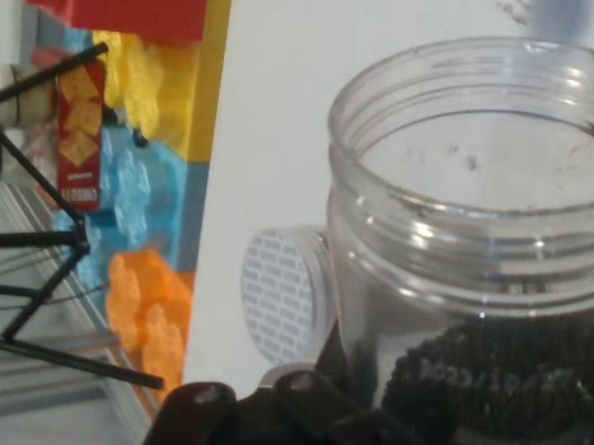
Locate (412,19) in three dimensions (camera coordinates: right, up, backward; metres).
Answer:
(0.067, 0.118, -0.442)

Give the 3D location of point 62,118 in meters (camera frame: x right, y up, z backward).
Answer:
(-0.316, 0.141, -1.058)

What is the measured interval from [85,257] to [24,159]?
19.8cm

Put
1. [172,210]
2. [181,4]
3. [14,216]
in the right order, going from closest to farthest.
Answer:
[181,4] → [172,210] → [14,216]

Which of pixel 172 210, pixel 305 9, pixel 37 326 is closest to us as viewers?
pixel 305 9

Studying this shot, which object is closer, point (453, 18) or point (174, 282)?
point (453, 18)

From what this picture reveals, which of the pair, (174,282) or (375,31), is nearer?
(375,31)

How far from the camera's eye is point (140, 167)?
0.974 metres

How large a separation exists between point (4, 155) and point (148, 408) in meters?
0.388

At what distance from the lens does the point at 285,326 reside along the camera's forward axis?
351mm

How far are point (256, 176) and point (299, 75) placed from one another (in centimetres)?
9.7

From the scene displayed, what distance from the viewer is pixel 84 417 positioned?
106.2 cm

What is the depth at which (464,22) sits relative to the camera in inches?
16.03

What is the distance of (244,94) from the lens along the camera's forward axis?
61.5cm

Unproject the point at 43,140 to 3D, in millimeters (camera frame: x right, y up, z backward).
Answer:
(-351, 115, -1089)

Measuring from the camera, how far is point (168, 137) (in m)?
0.953

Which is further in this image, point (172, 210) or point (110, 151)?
point (110, 151)

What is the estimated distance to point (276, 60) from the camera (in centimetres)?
57.2

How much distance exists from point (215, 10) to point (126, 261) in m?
0.363

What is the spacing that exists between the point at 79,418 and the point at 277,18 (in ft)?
2.294

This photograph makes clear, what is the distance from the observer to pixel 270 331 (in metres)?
0.362

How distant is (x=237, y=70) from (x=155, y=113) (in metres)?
0.326

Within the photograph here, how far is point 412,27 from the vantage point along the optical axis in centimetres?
44.2
